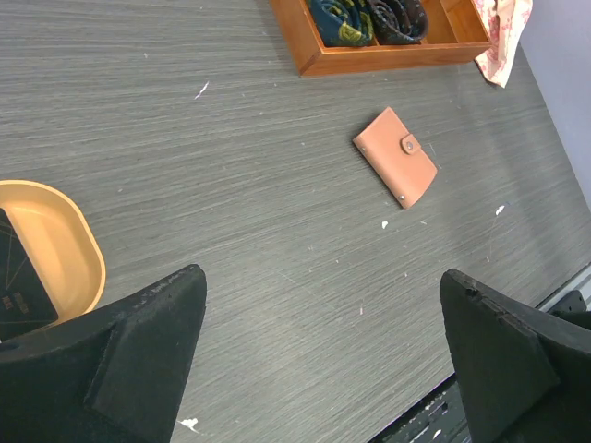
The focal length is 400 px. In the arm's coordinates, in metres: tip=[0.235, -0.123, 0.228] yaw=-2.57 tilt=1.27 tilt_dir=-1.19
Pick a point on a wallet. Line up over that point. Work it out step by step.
Wallet: at (391, 149)
Going straight down, the gripper lands at: (185, 323)
Offset right in the image ~ 0.207 m
Offset up in the image ~ 0.209 m
Image right, in the arm's axes = (cos(yaw), sin(yaw)) = (cos(-2.57), sin(-2.57)) = (-0.841, -0.541)
Image up, in the arm's axes = (-sin(yaw), cos(yaw)) = (0.541, -0.841)
Move = offset right * image right + offset up * image up = 0.207 * (-0.841, -0.541) + 0.209 * (0.541, -0.841) = (-0.061, -0.288) m
Target = tip + move = (0.235, -0.123) + (-0.061, -0.288) = (0.174, -0.411) m
Length of the move = sqrt((-0.061)**2 + (-0.288)**2) = 0.294 m
Already lined up (within 0.02 m)? 0.294 >= 0.02, so no
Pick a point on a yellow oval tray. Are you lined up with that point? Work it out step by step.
Yellow oval tray: at (46, 217)
Going straight down, the gripper lands at: (185, 323)
Offset right in the image ~ -0.108 m
Offset up in the image ~ 0.066 m
Image right, in the arm's axes = (cos(yaw), sin(yaw)) = (cos(-2.57), sin(-2.57)) = (-0.841, -0.541)
Image up, in the arm's axes = (-sin(yaw), cos(yaw)) = (0.541, -0.841)
Move = offset right * image right + offset up * image up = -0.108 * (-0.841, -0.541) + 0.066 * (0.541, -0.841) = (0.127, 0.003) m
Target = tip + move = (0.235, -0.123) + (0.127, 0.003) = (0.362, -0.120) m
Length of the move = sqrt(0.127**2 + 0.003**2) = 0.127 m
Lined up (within 0.02 m)? 0.127 >= 0.02, so no
